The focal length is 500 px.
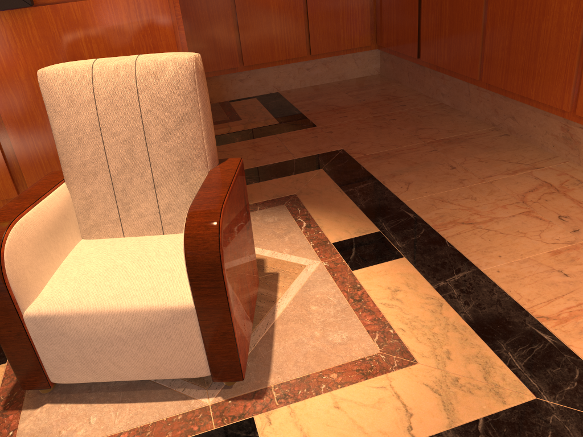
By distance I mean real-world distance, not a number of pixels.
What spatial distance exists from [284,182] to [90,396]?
1608 mm

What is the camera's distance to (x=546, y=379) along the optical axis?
1534 millimetres

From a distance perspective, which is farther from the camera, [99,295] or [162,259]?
[162,259]

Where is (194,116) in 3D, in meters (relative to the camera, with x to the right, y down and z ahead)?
(-0.32, -0.27, 1.68)

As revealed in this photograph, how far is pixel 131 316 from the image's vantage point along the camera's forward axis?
1483 millimetres

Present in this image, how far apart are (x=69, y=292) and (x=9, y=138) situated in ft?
3.05

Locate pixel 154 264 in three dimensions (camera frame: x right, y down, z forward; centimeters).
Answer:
(-44, 21, 160)

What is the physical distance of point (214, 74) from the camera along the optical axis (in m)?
4.44

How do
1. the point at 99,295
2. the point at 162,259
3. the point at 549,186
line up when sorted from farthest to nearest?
1. the point at 549,186
2. the point at 162,259
3. the point at 99,295

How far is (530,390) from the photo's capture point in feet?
4.93

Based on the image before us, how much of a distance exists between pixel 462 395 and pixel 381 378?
9.6 inches

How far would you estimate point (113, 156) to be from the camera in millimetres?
1704

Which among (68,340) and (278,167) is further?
(278,167)

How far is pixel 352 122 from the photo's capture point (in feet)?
12.3

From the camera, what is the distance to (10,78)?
79.2 inches

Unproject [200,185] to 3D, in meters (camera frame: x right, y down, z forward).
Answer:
(-0.32, -0.05, 1.75)

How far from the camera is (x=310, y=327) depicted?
184cm

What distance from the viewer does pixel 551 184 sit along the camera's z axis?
8.58 ft

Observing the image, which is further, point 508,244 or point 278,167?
point 278,167

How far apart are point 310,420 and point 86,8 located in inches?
67.7

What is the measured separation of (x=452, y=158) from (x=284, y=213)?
1117 millimetres

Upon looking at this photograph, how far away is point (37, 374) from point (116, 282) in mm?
411

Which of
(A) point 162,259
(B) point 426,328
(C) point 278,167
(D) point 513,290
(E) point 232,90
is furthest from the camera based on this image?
(E) point 232,90
